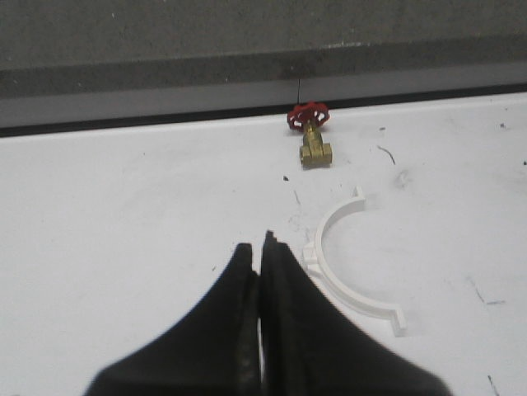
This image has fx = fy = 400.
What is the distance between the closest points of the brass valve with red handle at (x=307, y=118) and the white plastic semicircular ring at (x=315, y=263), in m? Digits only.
0.049

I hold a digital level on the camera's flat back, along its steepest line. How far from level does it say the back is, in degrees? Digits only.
38

